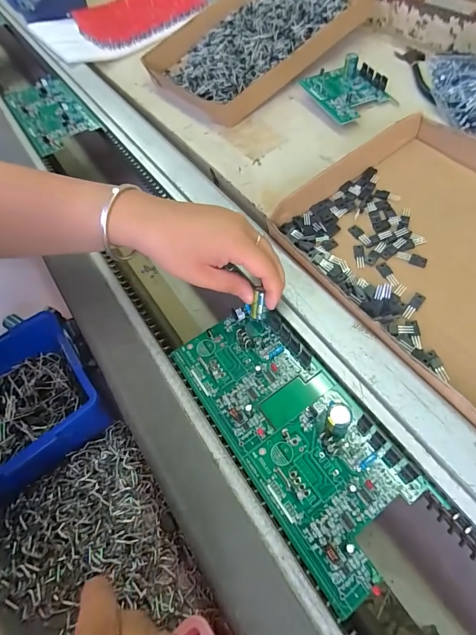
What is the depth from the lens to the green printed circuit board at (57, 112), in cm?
56.1
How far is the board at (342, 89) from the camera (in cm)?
47.9
